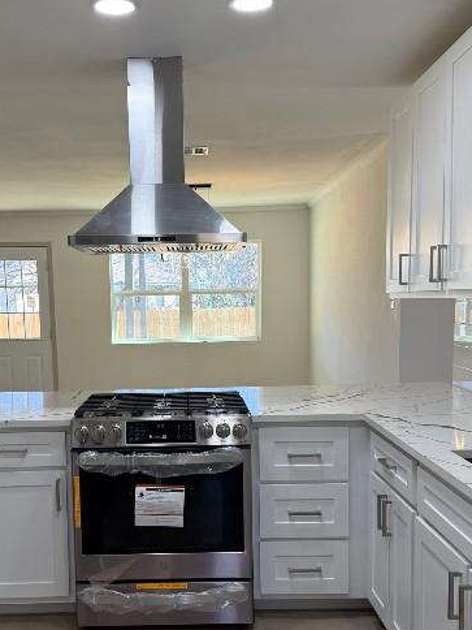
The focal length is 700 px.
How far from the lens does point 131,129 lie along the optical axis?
10.2ft

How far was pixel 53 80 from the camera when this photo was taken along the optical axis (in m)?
3.12

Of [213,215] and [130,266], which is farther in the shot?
[130,266]

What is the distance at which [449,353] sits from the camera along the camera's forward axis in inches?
175

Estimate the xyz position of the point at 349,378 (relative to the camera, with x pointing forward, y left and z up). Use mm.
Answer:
(5993, -947, -537)

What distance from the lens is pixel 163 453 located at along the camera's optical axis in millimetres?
2693

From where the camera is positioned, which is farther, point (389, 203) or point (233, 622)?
point (389, 203)

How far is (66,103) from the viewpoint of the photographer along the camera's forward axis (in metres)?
3.51

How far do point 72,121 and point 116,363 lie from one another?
170 inches

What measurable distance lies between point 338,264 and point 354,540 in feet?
12.2

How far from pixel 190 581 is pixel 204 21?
2088mm

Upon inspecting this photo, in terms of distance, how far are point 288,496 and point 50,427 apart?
1.01 meters

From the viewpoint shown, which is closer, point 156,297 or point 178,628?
point 178,628

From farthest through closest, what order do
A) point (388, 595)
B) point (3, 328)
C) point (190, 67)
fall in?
point (3, 328)
point (190, 67)
point (388, 595)

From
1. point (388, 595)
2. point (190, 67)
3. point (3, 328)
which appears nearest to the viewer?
point (388, 595)

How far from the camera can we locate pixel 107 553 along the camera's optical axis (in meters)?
2.71

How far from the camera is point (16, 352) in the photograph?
7.75m

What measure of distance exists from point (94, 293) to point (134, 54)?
202 inches

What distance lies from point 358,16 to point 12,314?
238 inches

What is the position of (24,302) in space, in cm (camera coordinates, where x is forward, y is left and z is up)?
(776, 237, 14)

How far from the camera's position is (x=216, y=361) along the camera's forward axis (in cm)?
791

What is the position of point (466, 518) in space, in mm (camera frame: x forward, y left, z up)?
(1811, -587, -522)

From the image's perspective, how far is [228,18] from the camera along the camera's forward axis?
2.54 m
